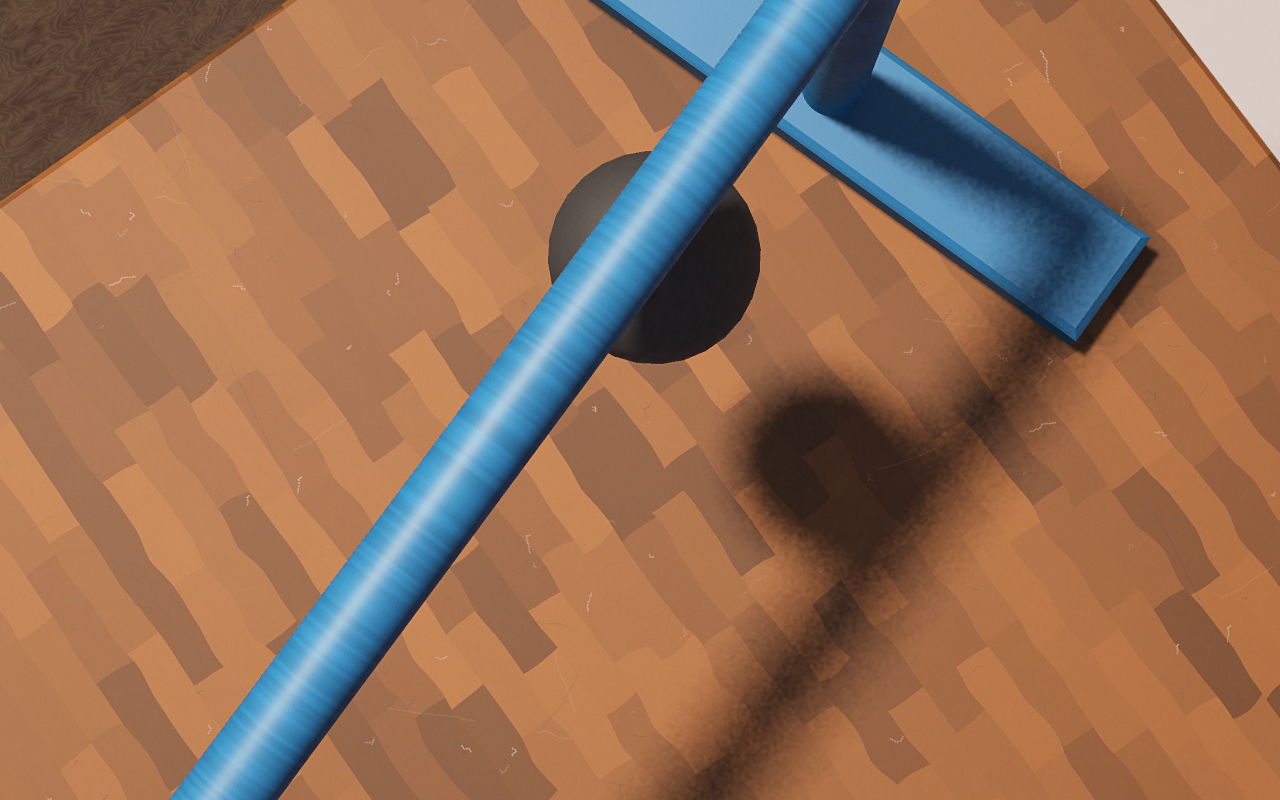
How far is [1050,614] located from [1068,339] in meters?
0.064

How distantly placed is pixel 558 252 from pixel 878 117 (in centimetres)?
14.4

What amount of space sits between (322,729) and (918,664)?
0.201 meters

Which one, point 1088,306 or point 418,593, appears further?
point 1088,306

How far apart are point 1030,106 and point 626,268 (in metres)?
0.203

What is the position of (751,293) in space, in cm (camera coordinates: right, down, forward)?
(2.1, -2.0, 46.3)

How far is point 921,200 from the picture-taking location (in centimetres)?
57.6

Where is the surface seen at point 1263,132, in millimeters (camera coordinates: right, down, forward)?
(386, -166, 1548)

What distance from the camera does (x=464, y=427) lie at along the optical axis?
16.37 inches

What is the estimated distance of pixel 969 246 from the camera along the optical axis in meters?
0.575

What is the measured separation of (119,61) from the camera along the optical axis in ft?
2.538

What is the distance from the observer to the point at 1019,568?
580 mm

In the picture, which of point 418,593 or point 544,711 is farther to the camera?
point 544,711

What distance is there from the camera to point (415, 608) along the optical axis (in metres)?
0.417

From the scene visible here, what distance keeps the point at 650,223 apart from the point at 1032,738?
21.0 centimetres

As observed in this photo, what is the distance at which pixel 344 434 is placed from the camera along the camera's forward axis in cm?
58.3

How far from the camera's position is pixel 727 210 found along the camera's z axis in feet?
1.494

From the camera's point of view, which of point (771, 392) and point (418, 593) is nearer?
point (418, 593)

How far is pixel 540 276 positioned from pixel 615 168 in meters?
0.131

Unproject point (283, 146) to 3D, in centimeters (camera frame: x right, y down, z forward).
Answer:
(-8.4, -6.0, 59.0)

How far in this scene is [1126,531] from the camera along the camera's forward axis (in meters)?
0.581
